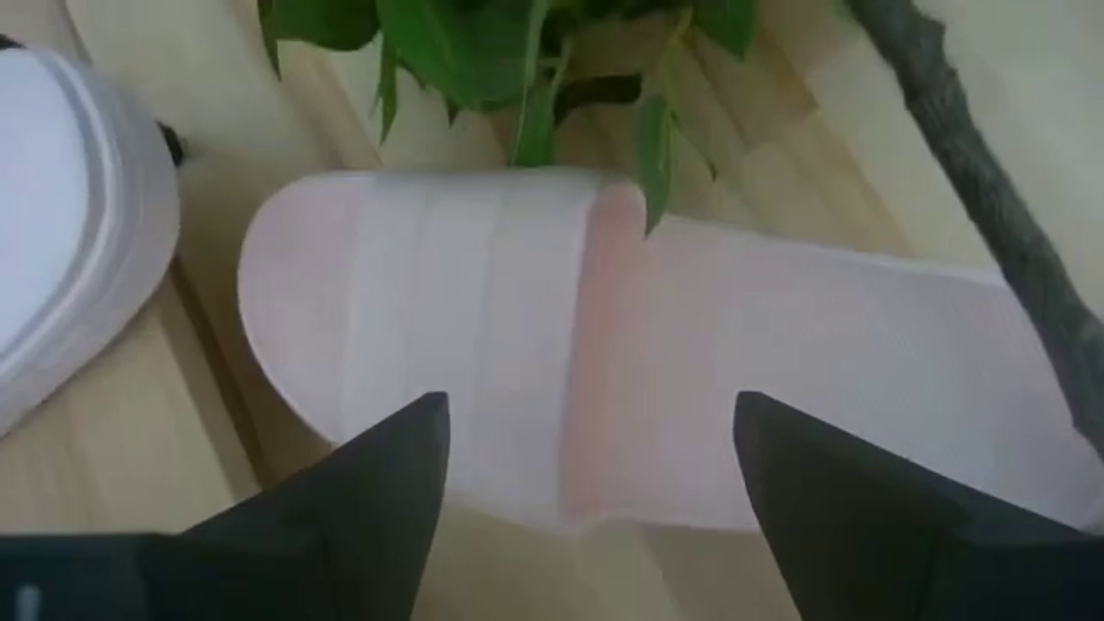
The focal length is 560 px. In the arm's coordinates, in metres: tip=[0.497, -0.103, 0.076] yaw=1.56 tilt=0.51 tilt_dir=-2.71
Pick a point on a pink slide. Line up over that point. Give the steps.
Pink slide: pixel (473, 285)
Going straight down, the gripper lands at: (624, 397)
Error right in the picture ≈ -0.035 m
Error up in the picture ≈ 0.029 m
Picture right, in the arm's axes = (cos(yaw), sin(yaw)) = (cos(1.56), sin(1.56)) = (0.011, 1.000)
Picture up, in the arm's axes = (-sin(yaw), cos(yaw)) = (-1.000, 0.011)
Move = error right × picture right + error up × picture up = -0.035 × (0.011, 1.000) + 0.029 × (-1.000, 0.011) = (-0.029, -0.035) m
New position = tip + move = (0.497, -0.103) + (-0.029, -0.035) = (0.468, -0.138) m
Length of the move = √((-0.029)² + (-0.035)²) = 0.045 m
Lined up before moving (within 0.02 m)? 0.045 ≥ 0.02, so no
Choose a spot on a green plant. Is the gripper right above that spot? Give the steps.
Green plant: pixel (485, 49)
Going straight down, the gripper lands at: (624, 397)
Error right in the picture ≈ -0.024 m
Error up in the picture ≈ 0.076 m
Picture right, in the arm's axes = (cos(yaw), sin(yaw)) = (cos(1.56), sin(1.56)) = (0.011, 1.000)
Picture up, in the arm's axes = (-sin(yaw), cos(yaw)) = (-1.000, 0.011)
Move = error right × picture right + error up × picture up = -0.024 × (0.011, 1.000) + 0.076 × (-1.000, 0.011) = (-0.076, -0.023) m
New position = tip + move = (0.497, -0.103) + (-0.076, -0.023) = (0.421, -0.126) m
Length of the move = √((-0.076)² + (-0.023)²) = 0.079 m
Lined up (within 0.02 m)? 0.079 ≥ 0.02, so no
